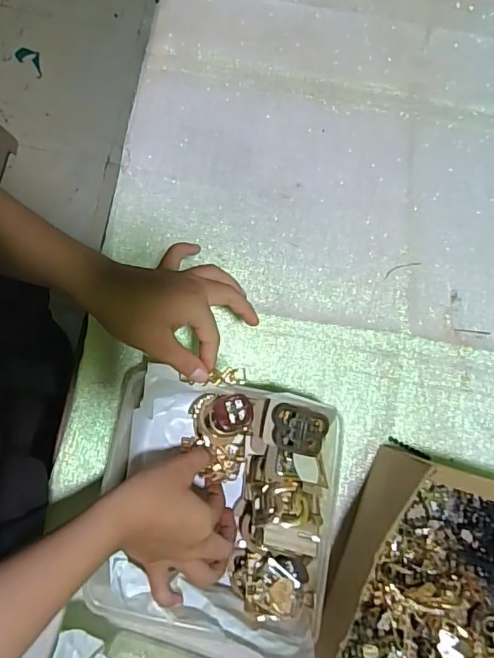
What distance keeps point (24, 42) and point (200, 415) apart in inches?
51.41

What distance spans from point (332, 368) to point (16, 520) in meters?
0.32

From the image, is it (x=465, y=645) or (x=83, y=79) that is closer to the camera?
(x=465, y=645)

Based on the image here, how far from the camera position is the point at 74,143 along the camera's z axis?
1222 mm

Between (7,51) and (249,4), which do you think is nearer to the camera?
(249,4)

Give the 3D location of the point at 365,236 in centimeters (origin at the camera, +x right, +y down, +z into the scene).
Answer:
(12.6, -10.7, 53.8)

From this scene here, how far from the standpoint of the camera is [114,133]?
1.24 metres

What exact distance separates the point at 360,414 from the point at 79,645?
1.032ft

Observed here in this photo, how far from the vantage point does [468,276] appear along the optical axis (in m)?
0.54

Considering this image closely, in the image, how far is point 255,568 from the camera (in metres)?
0.47

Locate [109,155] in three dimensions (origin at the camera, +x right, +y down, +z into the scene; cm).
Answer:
(-36.6, -47.1, 121.8)

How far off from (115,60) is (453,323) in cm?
118.7

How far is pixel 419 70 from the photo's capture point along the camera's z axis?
54.9cm

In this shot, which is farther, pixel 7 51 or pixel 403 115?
pixel 7 51

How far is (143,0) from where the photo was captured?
4.224ft

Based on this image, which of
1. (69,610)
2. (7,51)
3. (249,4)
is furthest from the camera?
(7,51)

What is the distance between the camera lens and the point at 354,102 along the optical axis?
54.4 centimetres

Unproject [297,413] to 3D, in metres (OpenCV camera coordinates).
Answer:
(0.042, 0.068, 0.458)

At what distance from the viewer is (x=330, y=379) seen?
527 mm

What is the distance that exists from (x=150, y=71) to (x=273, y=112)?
149 millimetres

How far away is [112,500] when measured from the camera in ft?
1.30

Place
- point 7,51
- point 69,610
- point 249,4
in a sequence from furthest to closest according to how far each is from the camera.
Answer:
1. point 7,51
2. point 249,4
3. point 69,610

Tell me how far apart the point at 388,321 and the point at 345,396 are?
0.297ft
